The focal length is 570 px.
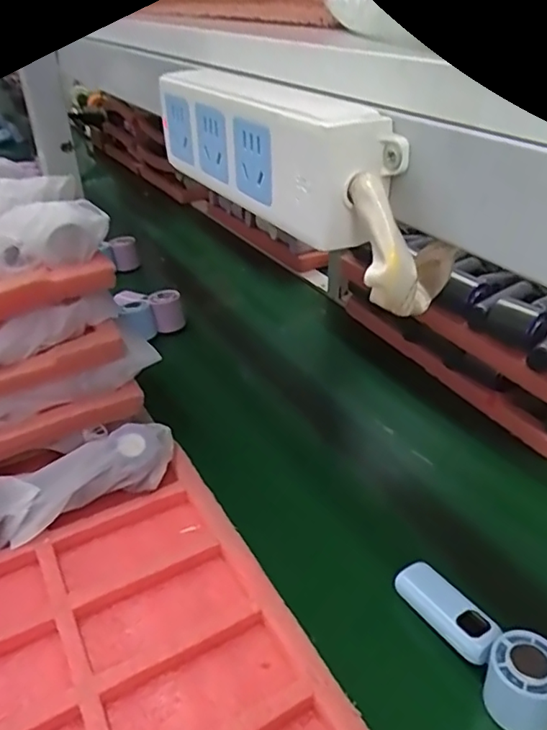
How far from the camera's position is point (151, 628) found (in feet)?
1.652

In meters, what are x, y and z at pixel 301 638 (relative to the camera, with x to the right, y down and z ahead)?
(0.023, 0.226, 0.474)

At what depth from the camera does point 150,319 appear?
3.222 ft

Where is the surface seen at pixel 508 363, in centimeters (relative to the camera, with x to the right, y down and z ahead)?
(29.2, -0.2, 71.1)

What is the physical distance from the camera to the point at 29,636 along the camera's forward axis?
485mm

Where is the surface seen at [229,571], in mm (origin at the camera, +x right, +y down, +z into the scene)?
(-41, 193, 536)

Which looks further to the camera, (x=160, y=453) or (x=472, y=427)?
(x=472, y=427)

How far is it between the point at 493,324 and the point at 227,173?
1.745 feet

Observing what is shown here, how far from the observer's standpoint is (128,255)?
47.64 inches

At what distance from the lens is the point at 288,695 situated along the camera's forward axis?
1.424 ft

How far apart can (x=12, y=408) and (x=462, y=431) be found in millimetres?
611

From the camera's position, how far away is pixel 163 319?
0.990 m

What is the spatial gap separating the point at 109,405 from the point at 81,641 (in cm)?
25.3

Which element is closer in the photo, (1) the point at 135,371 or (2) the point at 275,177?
(2) the point at 275,177

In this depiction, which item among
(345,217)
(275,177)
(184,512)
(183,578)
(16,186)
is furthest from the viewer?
(16,186)

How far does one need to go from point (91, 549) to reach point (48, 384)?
7.16 inches

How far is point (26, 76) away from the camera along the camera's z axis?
26.34 inches

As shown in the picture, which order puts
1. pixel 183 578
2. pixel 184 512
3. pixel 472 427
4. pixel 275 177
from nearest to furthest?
pixel 275 177 → pixel 183 578 → pixel 184 512 → pixel 472 427

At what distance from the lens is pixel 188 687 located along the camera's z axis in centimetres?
45.9

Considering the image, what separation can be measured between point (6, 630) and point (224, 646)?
0.184m

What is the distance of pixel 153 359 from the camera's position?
0.683 meters

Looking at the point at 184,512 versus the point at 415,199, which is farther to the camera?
the point at 184,512

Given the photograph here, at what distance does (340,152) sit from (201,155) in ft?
0.403
